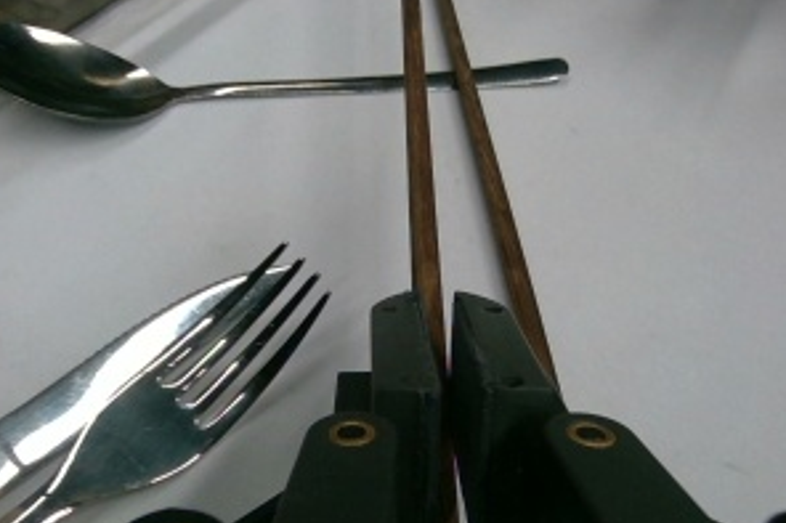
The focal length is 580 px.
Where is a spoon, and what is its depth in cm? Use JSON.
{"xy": [46, 67], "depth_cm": 15.8}
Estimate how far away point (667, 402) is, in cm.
15.0
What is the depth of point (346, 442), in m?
0.069
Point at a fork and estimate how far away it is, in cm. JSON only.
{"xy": [168, 418], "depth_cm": 12.9}
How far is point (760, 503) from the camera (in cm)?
14.0
